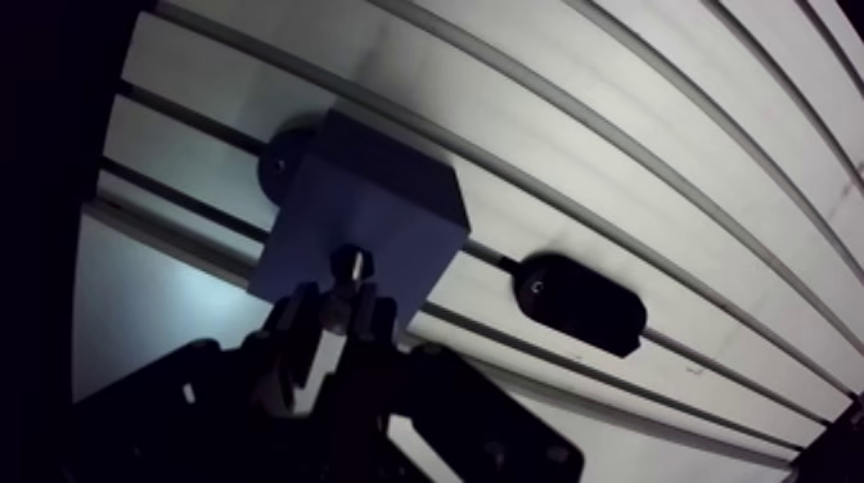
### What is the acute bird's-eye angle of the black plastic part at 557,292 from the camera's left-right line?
roughly 28 deg

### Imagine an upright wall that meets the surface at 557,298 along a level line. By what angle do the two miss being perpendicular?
roughly 9 deg

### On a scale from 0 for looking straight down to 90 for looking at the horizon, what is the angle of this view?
roughly 30 deg

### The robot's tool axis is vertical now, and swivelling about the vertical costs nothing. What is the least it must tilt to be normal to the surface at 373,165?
roughly 90 deg

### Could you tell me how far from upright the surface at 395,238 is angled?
roughly 88 deg

